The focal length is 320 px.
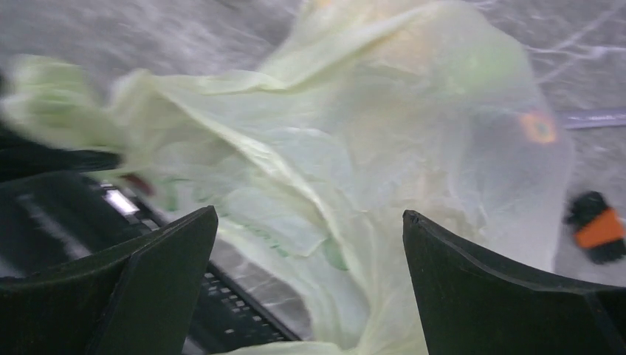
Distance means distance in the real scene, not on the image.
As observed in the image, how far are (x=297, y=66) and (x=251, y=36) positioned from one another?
10.2 centimetres

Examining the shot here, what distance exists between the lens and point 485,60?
24.6 centimetres

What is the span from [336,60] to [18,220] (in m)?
0.336

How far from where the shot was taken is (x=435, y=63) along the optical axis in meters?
0.246

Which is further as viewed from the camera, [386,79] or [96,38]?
[96,38]

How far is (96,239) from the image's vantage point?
0.311m

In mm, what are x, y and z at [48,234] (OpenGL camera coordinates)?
(-262, -56, -307)

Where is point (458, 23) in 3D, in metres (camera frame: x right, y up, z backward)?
(0.110, 0.119, -0.249)

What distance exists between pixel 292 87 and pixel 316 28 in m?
0.055

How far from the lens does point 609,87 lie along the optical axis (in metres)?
0.338

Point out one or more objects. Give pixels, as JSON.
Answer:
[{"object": "plastic bag", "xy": [354, 147]}]

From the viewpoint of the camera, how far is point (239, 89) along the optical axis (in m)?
0.241

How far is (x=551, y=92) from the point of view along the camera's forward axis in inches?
13.19

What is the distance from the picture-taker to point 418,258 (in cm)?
12.5

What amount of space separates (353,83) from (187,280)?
18.6 cm

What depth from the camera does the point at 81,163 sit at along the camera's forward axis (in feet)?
0.464

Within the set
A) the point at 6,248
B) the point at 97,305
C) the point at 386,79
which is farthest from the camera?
the point at 6,248

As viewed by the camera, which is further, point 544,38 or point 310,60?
point 544,38
